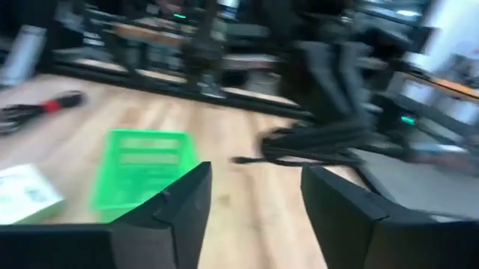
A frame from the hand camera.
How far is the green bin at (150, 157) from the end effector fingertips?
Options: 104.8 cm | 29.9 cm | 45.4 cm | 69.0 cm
29.9 cm
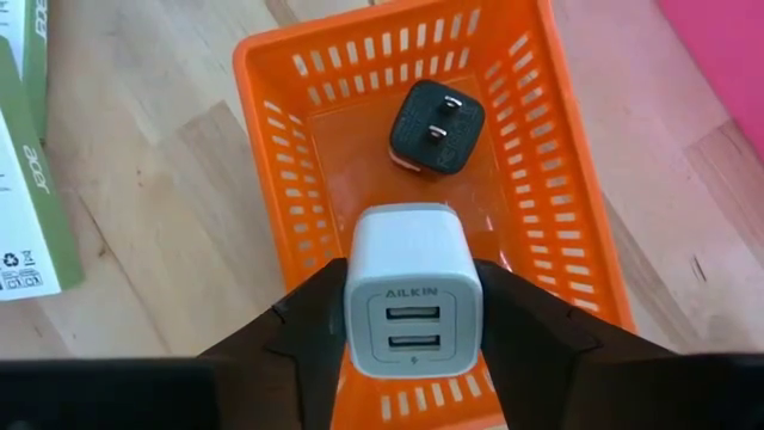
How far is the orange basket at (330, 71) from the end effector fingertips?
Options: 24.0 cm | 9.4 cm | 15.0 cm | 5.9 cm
9.4 cm
